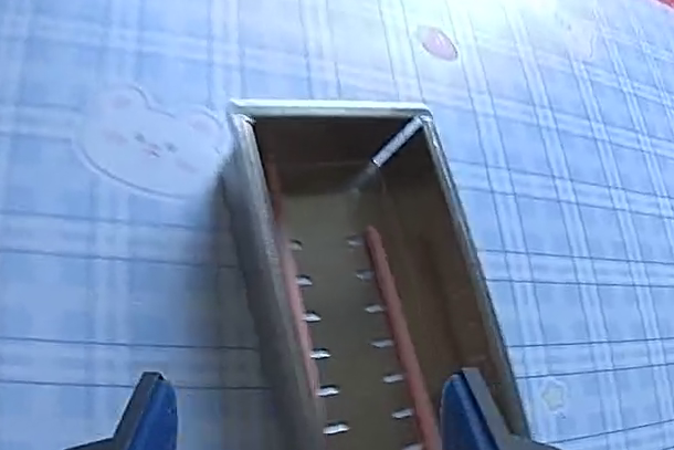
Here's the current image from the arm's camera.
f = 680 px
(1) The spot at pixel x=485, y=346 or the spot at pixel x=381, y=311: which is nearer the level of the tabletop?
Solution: The spot at pixel x=381, y=311.
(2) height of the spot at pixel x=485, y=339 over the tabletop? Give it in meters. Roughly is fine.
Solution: 0.04 m.
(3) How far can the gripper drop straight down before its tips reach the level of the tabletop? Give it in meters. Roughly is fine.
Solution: 0.13 m.
